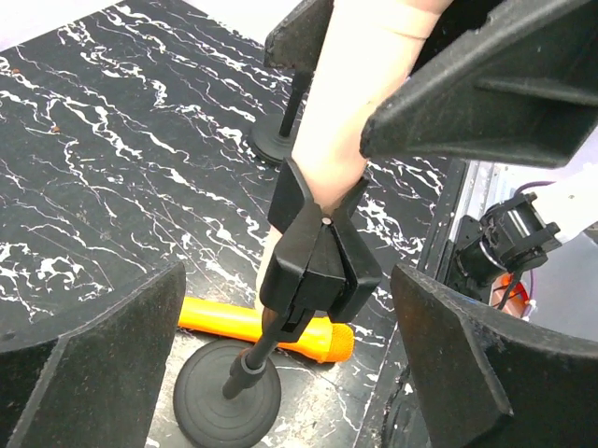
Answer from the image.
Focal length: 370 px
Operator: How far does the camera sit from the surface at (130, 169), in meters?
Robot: 0.496m.
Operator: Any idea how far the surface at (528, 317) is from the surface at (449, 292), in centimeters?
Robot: 54.0cm.
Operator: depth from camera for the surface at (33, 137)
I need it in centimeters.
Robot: 48.2cm.
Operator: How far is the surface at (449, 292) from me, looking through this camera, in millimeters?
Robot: 108mm.
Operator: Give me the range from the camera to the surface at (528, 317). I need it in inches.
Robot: 21.2in.
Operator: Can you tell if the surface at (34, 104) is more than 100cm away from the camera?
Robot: No.
